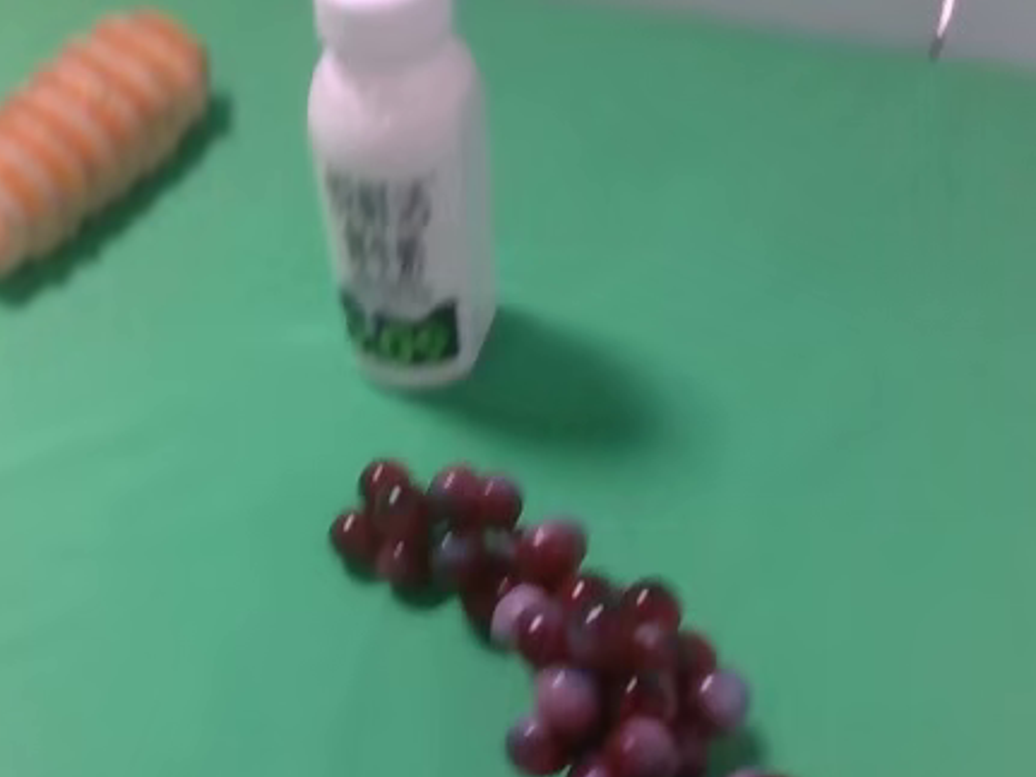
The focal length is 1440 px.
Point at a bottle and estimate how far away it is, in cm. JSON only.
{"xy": [397, 104], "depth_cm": 42.6}
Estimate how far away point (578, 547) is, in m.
0.43
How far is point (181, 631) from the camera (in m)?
0.47
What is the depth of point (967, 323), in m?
0.52
